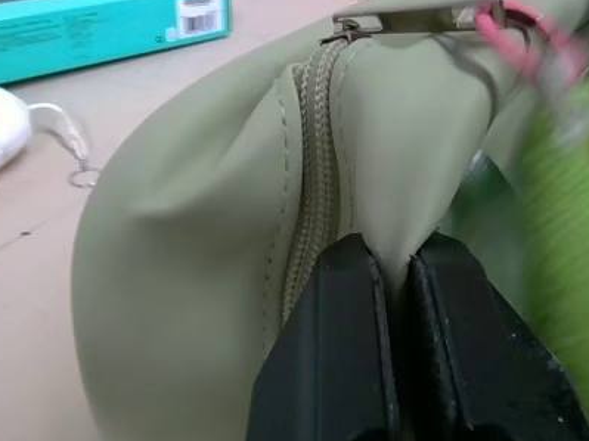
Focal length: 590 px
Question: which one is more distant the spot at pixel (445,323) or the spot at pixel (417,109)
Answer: The spot at pixel (417,109).

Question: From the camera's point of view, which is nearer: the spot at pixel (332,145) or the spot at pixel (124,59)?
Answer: The spot at pixel (332,145).

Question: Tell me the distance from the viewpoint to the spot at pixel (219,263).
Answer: Roughly 0.109 metres.

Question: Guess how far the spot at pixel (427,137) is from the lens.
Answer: Roughly 0.088 metres.

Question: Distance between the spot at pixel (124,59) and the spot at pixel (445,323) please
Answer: Roughly 0.449 metres.

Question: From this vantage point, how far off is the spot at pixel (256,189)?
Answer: Roughly 0.103 metres.

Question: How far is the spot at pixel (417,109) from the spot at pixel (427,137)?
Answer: Roughly 0.006 metres.

